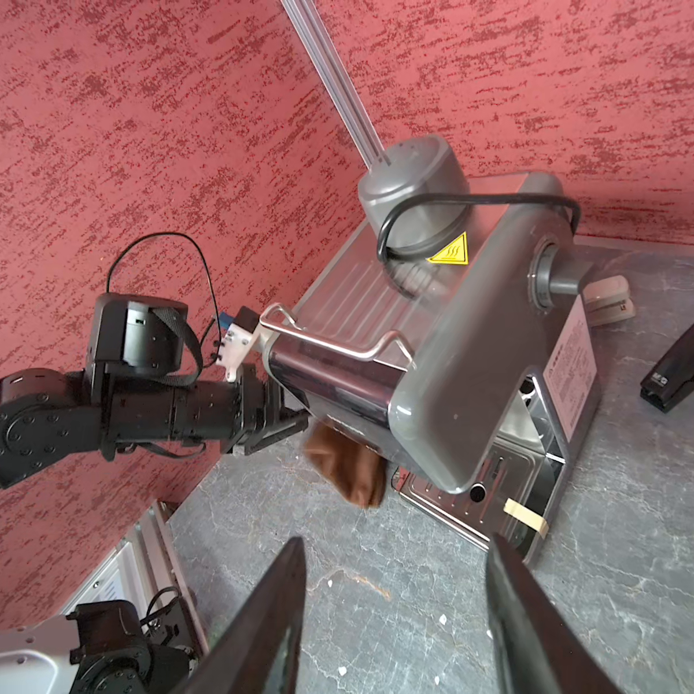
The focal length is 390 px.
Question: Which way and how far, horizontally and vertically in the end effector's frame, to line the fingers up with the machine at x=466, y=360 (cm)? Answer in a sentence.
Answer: In the end effector's frame, pointing the fingers straight at the machine at x=466, y=360 calls for a shift of 4.4 centimeters right and 2.4 centimeters down.

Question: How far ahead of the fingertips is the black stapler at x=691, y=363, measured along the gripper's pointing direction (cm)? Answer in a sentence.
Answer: In the gripper's forward direction, the gap from the tips to the black stapler at x=691, y=363 measures 26.9 centimeters.

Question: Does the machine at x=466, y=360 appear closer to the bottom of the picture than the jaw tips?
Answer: No.

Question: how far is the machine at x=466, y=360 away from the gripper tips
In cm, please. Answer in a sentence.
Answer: Measured from the fingertips, the machine at x=466, y=360 is 14.5 centimeters away.

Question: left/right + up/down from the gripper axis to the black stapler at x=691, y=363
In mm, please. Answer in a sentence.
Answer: The alignment correction needed for the black stapler at x=691, y=363 in the gripper's own frame is 292 millimeters right and 100 millimeters down.

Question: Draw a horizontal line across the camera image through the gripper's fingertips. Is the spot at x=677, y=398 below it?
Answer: No.

